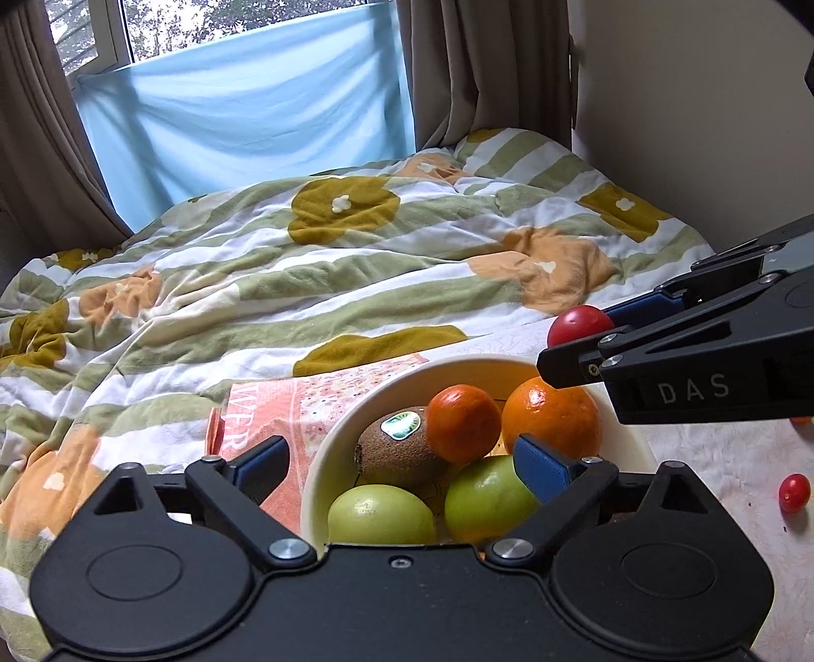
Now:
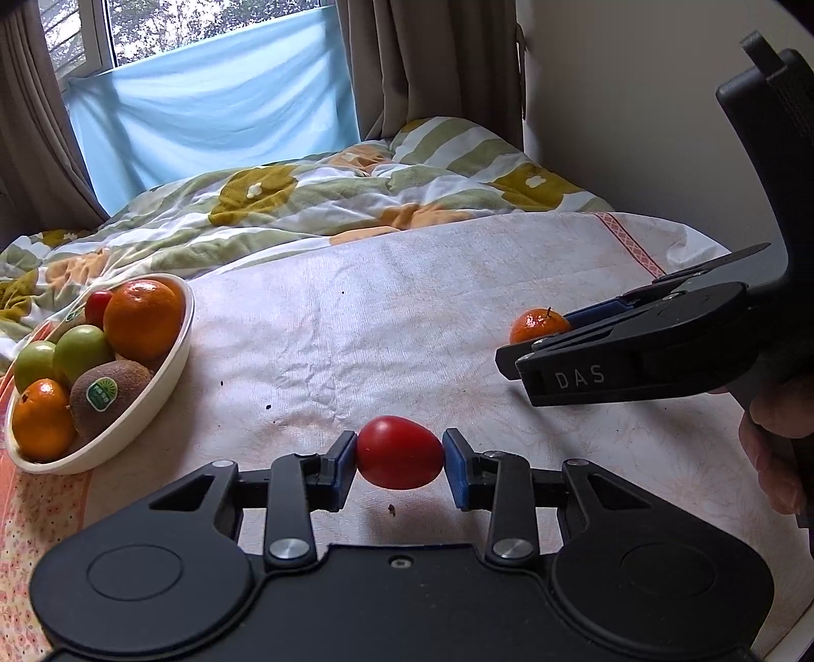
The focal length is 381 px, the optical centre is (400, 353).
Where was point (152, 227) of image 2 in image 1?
[210, 245]
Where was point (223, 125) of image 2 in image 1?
[262, 128]
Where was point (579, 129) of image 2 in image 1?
[638, 145]
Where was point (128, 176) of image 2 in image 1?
[152, 186]
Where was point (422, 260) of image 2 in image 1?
hidden
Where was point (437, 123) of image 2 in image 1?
[511, 136]
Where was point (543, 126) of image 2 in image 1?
[596, 139]
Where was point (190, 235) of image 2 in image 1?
[270, 255]
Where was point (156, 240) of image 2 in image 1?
[224, 260]
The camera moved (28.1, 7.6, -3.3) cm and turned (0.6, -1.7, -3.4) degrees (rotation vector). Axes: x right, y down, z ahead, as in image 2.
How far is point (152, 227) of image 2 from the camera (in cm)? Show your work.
In image 1: (210, 245)
Lens distortion: too large to triangulate
Depth by eye ≈ 86.8 cm
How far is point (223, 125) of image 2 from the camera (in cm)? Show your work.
In image 1: (262, 128)
Lens distortion: too large to triangulate
Depth by eye ≈ 115.5 cm
